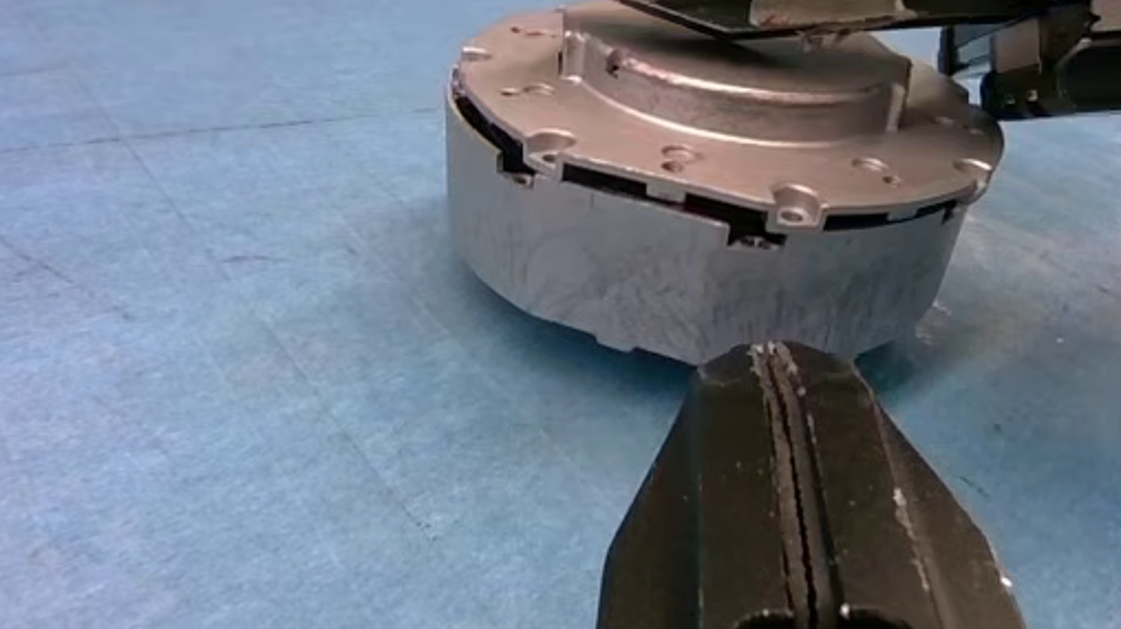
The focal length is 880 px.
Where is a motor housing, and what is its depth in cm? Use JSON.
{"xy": [687, 250], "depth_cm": 11.7}
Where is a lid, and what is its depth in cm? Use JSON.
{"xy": [722, 96], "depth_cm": 12.6}
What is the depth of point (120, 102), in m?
0.19
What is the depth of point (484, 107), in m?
0.13
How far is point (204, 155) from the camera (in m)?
0.18
